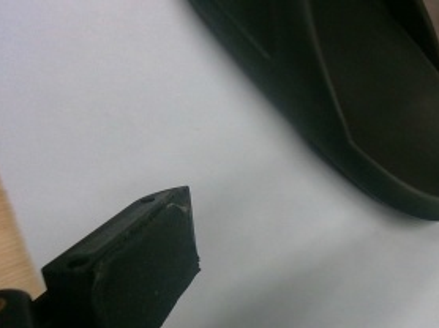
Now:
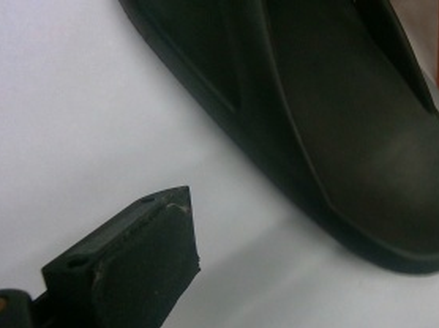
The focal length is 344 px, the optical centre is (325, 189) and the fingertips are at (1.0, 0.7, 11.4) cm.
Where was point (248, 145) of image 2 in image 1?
[279, 91]
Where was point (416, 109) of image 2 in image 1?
[434, 78]
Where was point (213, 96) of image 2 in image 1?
[251, 46]
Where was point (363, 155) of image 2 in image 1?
[384, 108]
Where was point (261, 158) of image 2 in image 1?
[290, 103]
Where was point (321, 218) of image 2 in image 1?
[343, 165]
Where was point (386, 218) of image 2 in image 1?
[403, 161]
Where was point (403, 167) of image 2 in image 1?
[422, 124]
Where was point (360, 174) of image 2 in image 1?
[381, 122]
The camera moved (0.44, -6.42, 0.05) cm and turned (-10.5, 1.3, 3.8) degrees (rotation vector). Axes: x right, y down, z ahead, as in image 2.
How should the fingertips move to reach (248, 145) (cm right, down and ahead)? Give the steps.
Same point in image 1: (279, 91)
Lens distortion: small
Without the rotation = (279, 91) rotated by (10.5, -1.3, -3.8) degrees = (258, 22)
Parallax in y = 22 - 145 = -123 px
Pixels from centre = 22 - 189 = -167 px
Depth = (focal length · move down - pixels from centre · move ahead) / parallax = (344 · (-6.42) - (-167) · 0.05) / (-123) = (-2208.48 - (-8.35)) / (-123) = -2200.13 / (-123) = 17.9 cm
Right of the camera = (x - centre x) · depth / focal length = (248 - 325) · 17.9 / 344 = -4.0 cm
Down from the camera = (y - centre y) · depth / focal length = (145 - 189) · 17.9 / 344 = -2.3 cm
Offset = (right, down, depth) - fingertips = (-4.0, -2.3, 17.9) - (1.0, 0.7, 11.4) = (-5.0, -3.0, 6.5) cm
Is that point where the fingertips would close? no
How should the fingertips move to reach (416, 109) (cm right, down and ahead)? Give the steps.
Same point in image 1: (434, 78)
Lens distortion: small
Without the rotation = (434, 78) rotated by (10.5, -1.3, -3.8) degrees = (424, -3)
Parallax in y = -3 - 109 = -112 px
Pixels from centre = -3 - 189 = -192 px
Depth = (focal length · move down - pixels from centre · move ahead) / parallax = (344 · (-6.42) - (-192) · 0.05) / (-112) = (-2208.48 - (-9.6)) / (-112) = -2198.88 / (-112) = 19.6 cm
Right of the camera = (x - centre x) · depth / focal length = (416 - 325) · 19.6 / 344 = 5.2 cm
Down from the camera = (y - centre y) · depth / focal length = (109 - 189) · 19.6 / 344 = -4.6 cm
Offset = (right, down, depth) - fingertips = (5.2, -4.6, 19.6) - (1.0, 0.7, 11.4) = (4.2, -5.3, 8.2) cm
Is that point where the fingertips would close? no
